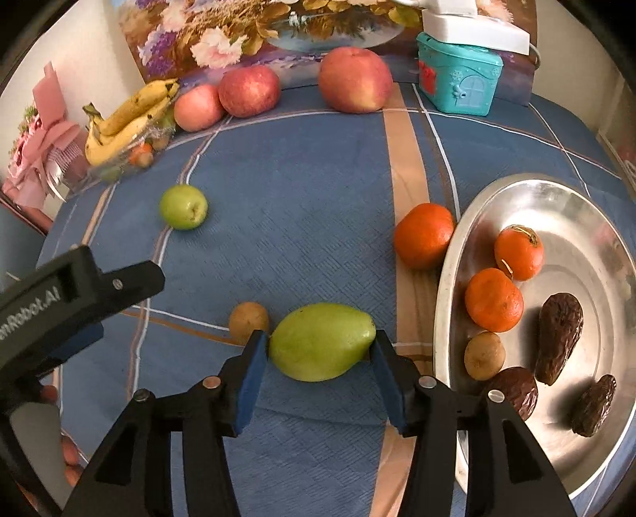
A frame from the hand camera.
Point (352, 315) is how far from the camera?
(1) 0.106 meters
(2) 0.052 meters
(1) 0.106 meters
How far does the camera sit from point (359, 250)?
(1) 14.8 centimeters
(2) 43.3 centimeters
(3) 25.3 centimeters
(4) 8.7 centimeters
(1) 14.8 centimeters
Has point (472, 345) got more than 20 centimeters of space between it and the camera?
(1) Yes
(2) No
(2) No
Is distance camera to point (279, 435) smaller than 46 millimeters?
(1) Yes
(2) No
(2) No
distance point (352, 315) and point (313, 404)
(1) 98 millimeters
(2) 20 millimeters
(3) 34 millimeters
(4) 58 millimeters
(4) 58 millimeters
